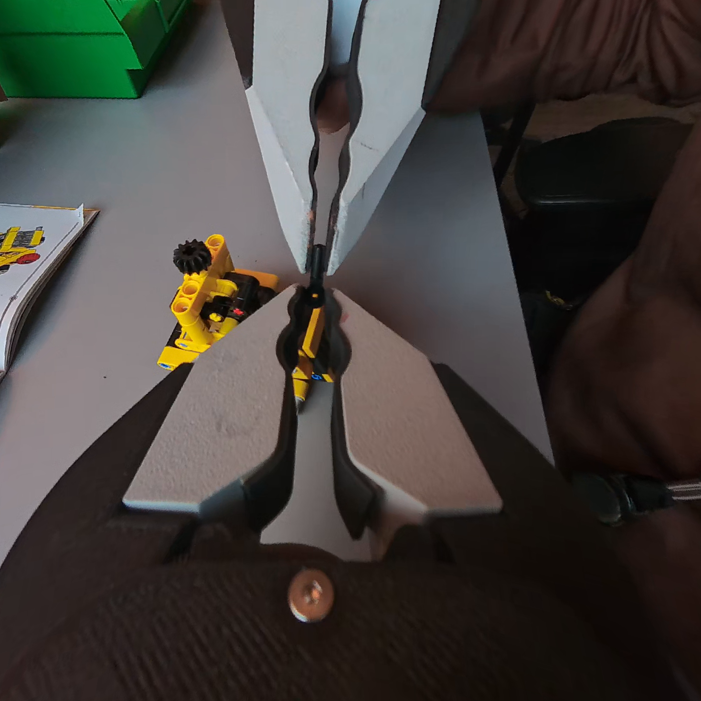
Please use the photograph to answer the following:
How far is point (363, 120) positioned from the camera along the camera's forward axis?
0.126m

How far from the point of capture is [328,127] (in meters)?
0.188

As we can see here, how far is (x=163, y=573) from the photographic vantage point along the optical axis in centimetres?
5.2

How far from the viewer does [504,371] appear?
0.199m

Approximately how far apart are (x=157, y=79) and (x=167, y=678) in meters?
0.414

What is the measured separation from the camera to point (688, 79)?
0.845 feet

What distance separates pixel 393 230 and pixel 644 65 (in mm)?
198

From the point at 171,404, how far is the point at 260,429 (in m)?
0.021

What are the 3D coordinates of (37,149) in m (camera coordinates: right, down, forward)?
(-0.243, -0.155, 0.265)

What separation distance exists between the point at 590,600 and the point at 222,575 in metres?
0.050

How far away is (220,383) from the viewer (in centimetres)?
8.7

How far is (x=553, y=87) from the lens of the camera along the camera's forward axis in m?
0.259

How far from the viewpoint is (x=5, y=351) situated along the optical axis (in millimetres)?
183

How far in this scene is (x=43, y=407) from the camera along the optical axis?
0.179 m

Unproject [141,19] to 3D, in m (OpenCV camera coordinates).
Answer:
(-0.160, -0.251, 0.262)

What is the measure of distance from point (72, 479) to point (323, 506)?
0.117m

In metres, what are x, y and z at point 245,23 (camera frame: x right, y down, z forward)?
(-0.036, -0.108, 0.118)
